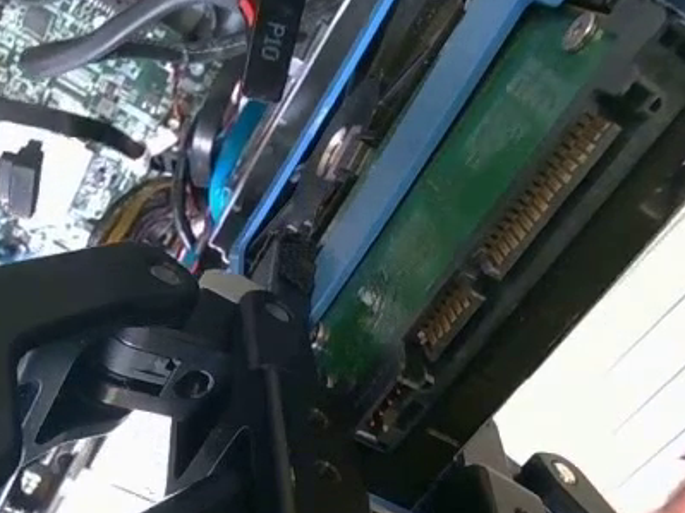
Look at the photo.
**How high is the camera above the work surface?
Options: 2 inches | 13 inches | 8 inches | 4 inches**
13 inches

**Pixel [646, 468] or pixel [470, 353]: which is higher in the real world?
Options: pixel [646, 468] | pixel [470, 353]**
pixel [470, 353]

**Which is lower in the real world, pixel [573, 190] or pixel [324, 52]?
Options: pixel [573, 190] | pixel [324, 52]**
pixel [324, 52]

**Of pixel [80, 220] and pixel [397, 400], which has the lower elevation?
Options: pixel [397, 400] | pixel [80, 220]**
pixel [80, 220]

